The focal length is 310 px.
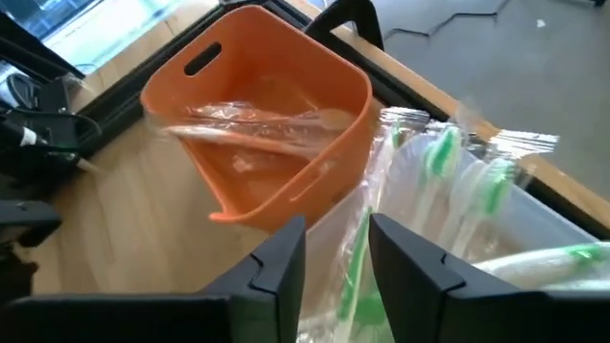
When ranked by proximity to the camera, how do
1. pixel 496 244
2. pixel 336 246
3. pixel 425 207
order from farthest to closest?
pixel 336 246 > pixel 425 207 > pixel 496 244

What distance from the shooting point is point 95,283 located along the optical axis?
0.318m

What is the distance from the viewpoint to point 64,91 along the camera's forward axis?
468 mm

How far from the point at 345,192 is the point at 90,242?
0.963ft

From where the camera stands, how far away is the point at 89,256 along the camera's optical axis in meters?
0.339

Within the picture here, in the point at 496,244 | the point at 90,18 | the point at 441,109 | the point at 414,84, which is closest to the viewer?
the point at 496,244

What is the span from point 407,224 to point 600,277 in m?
0.081

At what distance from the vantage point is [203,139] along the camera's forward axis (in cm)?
28.1

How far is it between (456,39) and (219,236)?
4.678 feet

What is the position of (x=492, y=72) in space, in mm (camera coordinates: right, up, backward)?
(741, 389, -1196)

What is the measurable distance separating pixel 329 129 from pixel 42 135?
0.377 metres

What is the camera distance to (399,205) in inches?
7.08

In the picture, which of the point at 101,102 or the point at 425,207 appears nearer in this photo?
the point at 425,207

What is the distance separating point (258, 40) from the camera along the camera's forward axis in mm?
311

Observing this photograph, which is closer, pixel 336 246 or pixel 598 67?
pixel 336 246

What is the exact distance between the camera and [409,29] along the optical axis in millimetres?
1452

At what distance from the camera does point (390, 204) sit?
0.184m

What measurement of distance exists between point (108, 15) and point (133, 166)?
122.50 inches

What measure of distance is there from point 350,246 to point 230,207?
0.349 ft

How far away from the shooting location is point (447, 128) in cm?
16.4

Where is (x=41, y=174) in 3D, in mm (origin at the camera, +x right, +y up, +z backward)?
(-330, -4, -395)

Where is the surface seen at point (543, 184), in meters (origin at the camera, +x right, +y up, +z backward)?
(0.160, -0.009, -0.202)

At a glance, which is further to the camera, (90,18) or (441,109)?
(90,18)
